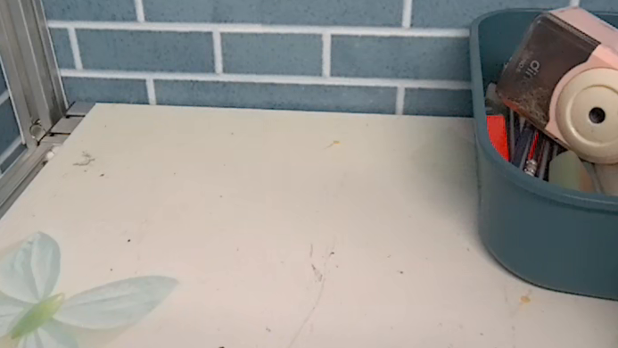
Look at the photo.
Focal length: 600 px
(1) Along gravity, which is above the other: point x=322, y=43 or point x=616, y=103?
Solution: point x=616, y=103
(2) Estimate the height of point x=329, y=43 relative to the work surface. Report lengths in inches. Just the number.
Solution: 1.4
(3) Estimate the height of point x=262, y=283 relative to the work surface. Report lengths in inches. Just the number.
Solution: 0.0
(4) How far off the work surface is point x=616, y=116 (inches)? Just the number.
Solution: 2.5
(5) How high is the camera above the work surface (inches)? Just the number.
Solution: 8.8
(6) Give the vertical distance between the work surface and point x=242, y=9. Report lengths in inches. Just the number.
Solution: 2.4
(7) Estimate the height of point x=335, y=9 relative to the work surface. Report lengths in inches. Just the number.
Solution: 2.5
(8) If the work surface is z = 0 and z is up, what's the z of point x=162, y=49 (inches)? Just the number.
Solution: 1.1
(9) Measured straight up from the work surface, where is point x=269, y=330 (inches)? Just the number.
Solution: 0.0
